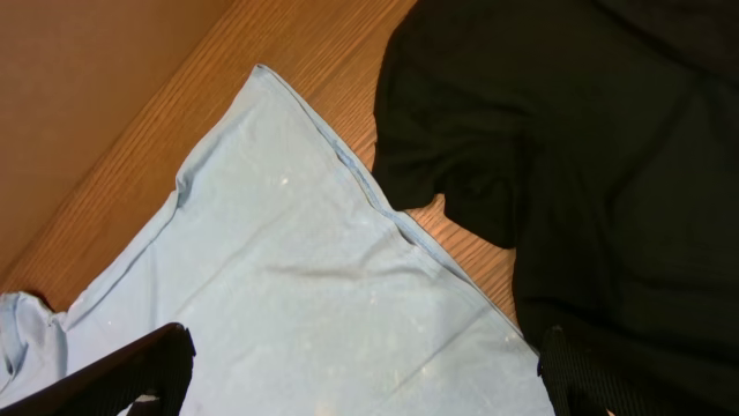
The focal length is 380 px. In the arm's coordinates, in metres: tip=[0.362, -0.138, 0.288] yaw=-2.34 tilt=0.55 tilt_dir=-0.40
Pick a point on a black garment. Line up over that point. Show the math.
Black garment: at (558, 116)
Going straight down, the gripper lands at: (431, 263)
Offset right in the image ≈ 0.120 m
Offset up in the image ≈ 0.140 m
Image right, in the arm's axes = (cos(yaw), sin(yaw)) = (cos(-2.34), sin(-2.34)) = (-0.696, -0.718)
Image up, in the arm's axes = (-sin(yaw), cos(yaw)) = (0.718, -0.696)
Move = offset right * image right + offset up * image up = 0.120 * (-0.696, -0.718) + 0.140 * (0.718, -0.696) = (0.017, -0.184) m
New position = tip + move = (0.362, -0.138) + (0.017, -0.184) = (0.379, -0.322) m
Length of the move = sqrt(0.017^2 + (-0.184)^2) = 0.185 m
Lined up already (within 0.02 m)? 0.185 >= 0.02, so no
